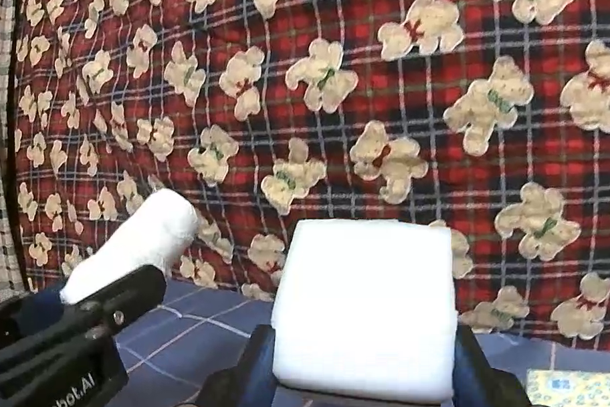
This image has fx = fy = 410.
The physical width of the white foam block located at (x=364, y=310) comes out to 2.1 inches.
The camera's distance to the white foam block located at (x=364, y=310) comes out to 4.5 inches.
